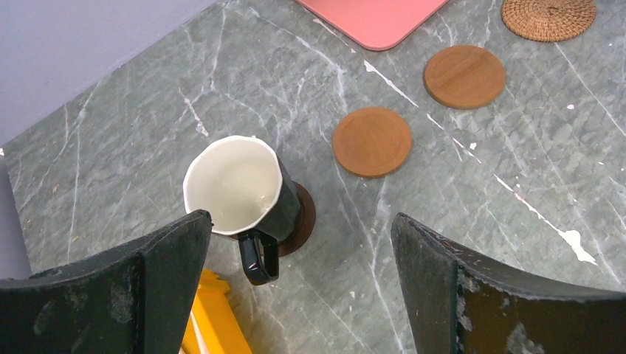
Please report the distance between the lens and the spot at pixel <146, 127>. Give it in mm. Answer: About 450 mm from the camera.
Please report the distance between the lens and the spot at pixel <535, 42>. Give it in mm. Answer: About 380 mm from the camera.
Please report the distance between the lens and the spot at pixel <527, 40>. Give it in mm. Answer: About 383 mm from the camera.
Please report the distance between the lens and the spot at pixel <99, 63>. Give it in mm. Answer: About 497 mm from the camera.
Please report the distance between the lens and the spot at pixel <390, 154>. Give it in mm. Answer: About 356 mm from the camera.
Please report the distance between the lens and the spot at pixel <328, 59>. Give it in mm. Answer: About 432 mm from the camera.
